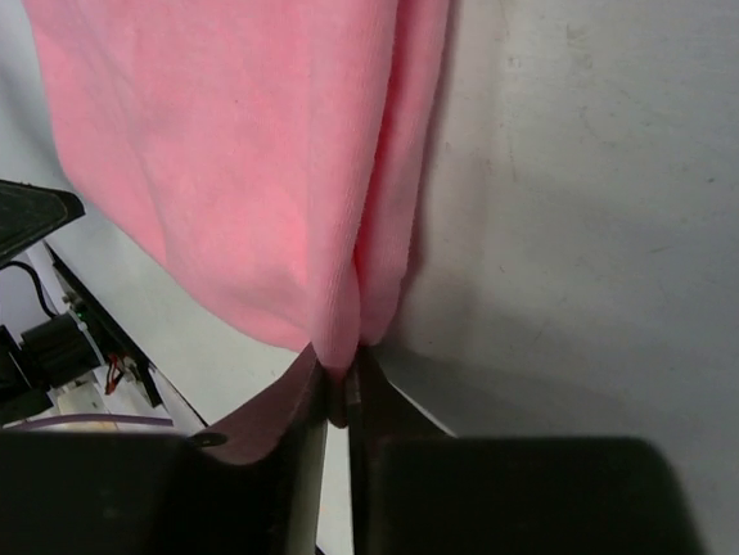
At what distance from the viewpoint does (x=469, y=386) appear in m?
0.119

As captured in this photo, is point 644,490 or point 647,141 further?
point 647,141

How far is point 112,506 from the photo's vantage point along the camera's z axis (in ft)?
0.103

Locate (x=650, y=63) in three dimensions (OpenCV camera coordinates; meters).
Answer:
(0.036, -0.027, 0.065)

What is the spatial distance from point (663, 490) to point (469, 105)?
0.227 feet

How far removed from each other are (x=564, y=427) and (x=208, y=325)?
0.604 feet

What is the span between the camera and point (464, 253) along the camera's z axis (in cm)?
10.2

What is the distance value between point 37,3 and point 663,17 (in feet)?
0.706

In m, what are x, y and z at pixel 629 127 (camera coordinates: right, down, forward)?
(0.036, -0.021, 0.070)

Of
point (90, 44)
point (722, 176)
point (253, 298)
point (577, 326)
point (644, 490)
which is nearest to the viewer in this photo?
point (644, 490)

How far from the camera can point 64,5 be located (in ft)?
0.567

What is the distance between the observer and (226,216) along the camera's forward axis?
136 mm

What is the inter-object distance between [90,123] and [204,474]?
0.650ft

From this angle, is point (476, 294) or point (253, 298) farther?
point (253, 298)

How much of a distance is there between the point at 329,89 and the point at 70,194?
0.256 meters

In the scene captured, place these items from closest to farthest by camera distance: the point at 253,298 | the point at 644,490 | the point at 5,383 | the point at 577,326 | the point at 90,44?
the point at 644,490, the point at 577,326, the point at 253,298, the point at 90,44, the point at 5,383

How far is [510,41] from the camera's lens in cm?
7.7

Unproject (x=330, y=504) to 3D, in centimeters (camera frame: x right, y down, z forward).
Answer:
(-1.8, 10.5, 22.9)

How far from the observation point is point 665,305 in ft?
0.251

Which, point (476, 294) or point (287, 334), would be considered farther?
point (287, 334)

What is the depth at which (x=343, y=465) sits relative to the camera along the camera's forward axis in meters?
0.198

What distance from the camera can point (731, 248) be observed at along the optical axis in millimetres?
67
